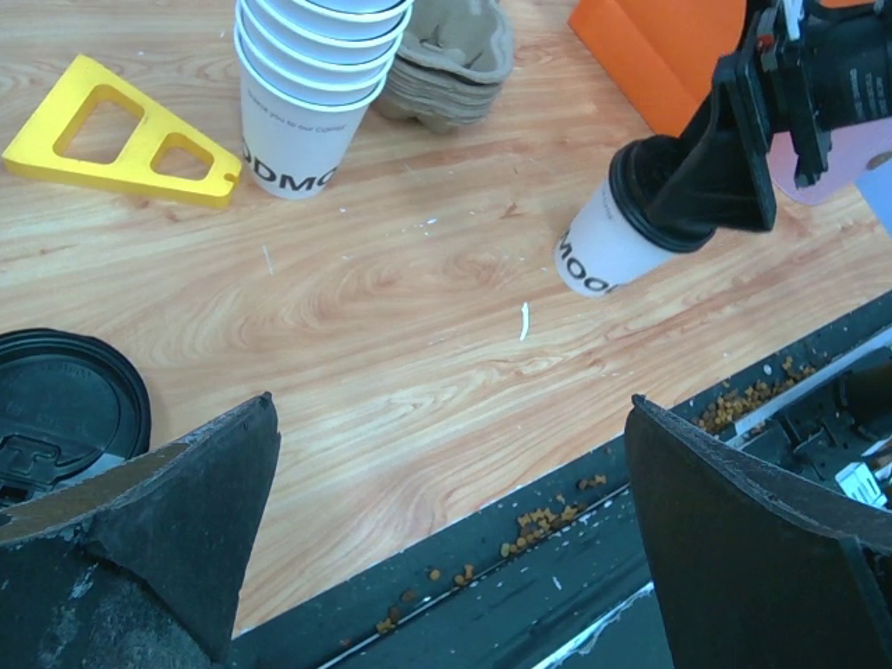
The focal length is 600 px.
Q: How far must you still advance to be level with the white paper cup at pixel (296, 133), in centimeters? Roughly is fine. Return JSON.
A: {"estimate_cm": 24}
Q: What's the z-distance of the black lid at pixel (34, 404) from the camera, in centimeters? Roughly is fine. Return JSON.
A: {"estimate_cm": 28}
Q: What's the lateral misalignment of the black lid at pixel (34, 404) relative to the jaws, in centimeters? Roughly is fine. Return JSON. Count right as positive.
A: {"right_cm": -20}
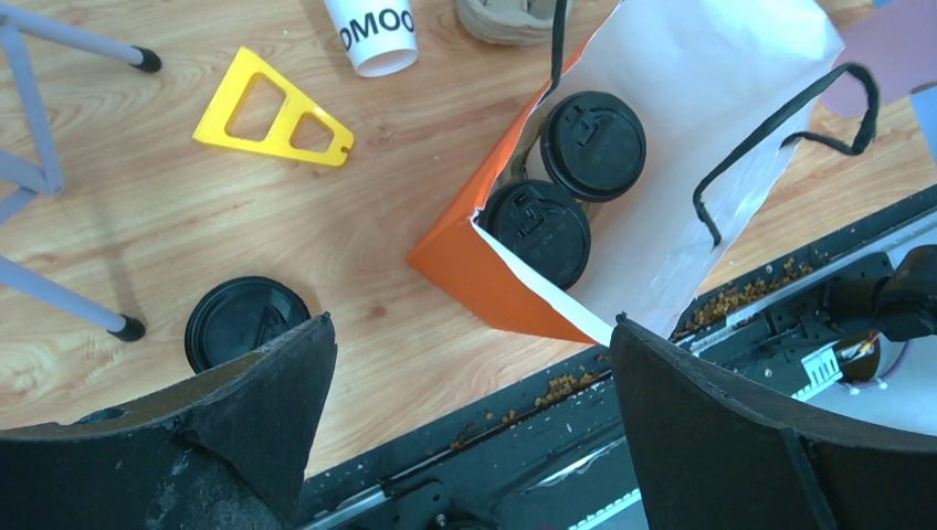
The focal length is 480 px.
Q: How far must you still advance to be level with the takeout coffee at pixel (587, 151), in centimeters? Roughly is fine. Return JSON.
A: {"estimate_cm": 23}
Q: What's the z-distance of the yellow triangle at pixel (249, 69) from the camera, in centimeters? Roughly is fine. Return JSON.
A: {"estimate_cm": 42}
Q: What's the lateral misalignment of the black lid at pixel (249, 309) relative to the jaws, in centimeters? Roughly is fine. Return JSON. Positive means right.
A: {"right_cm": -18}
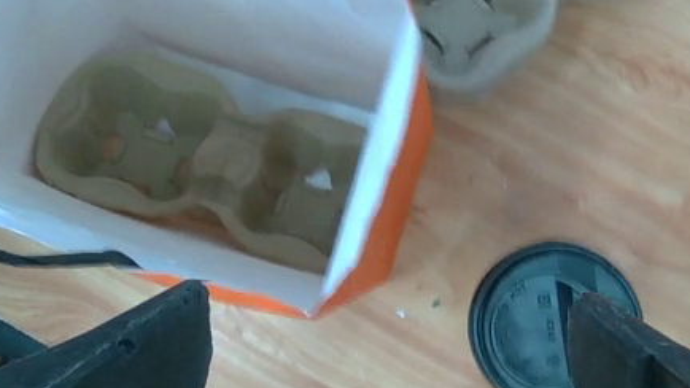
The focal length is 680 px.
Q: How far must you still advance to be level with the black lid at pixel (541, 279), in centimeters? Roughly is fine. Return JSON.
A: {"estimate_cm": 12}
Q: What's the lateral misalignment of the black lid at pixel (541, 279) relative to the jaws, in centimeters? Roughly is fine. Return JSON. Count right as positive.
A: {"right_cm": 7}
